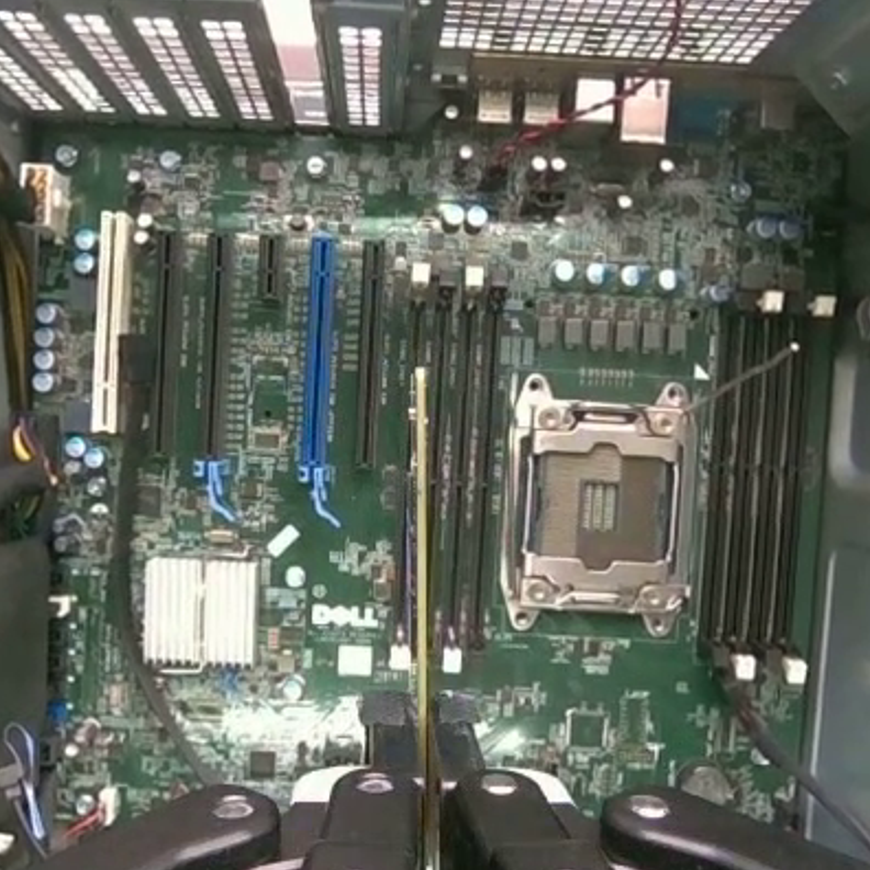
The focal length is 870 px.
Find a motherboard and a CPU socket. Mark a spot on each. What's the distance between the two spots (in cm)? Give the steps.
Motherboard: pixel (614, 310), depth: about 34.7 cm
CPU socket: pixel (594, 508), depth: about 34.8 cm
Gap across the image: about 8.0 cm
Depth gap = 34.8 - 34.7 = 0.1 cm
Distance = sqrt(gap across the image^2 + depth gap^2) = sqrt(8.0^2 + 0.1^2) = 8.0 cm
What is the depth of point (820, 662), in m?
0.347
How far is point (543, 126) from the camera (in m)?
0.331
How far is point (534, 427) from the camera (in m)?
0.347
